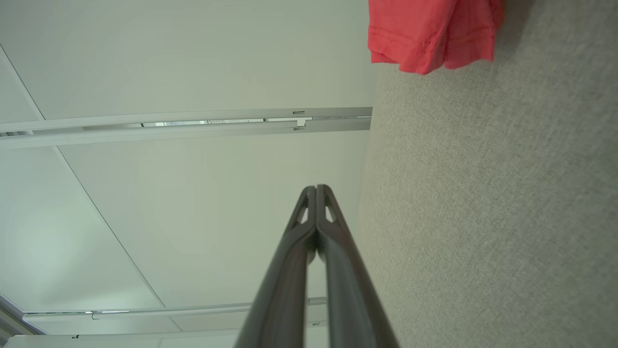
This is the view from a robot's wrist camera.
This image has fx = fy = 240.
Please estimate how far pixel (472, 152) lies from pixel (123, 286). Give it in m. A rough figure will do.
1.28 m
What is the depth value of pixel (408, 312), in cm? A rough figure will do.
28 cm
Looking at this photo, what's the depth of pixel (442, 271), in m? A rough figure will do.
0.21 m
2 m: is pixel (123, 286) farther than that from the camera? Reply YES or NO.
NO
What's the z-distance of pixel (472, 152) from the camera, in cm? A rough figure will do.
17 cm
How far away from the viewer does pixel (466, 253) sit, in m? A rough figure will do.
0.18 m
